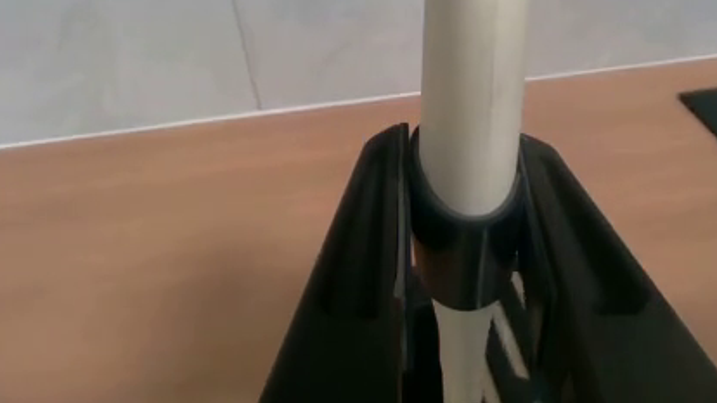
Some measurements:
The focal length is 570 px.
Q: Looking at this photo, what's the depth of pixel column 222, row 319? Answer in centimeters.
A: It's 48.4 centimeters away.
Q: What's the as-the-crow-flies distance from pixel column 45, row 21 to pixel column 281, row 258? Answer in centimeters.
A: Around 36.0 centimeters.
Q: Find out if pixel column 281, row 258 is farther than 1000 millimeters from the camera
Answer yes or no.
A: no
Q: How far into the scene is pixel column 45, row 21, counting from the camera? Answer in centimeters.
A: Depth: 61.4 centimeters.
